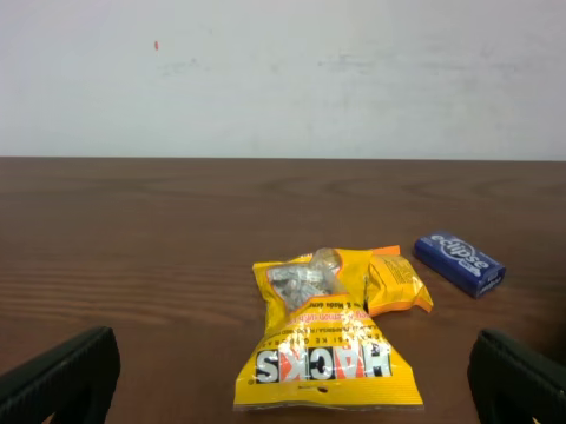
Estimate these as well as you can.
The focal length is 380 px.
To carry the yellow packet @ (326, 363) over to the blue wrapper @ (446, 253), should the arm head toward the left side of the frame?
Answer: No
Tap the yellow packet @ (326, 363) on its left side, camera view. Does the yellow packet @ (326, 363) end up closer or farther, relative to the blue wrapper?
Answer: Closer
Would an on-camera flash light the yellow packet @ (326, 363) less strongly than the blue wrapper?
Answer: No
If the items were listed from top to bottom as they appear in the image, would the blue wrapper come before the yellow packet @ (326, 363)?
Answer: Yes
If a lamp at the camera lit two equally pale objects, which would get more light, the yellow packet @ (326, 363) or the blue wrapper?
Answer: The yellow packet
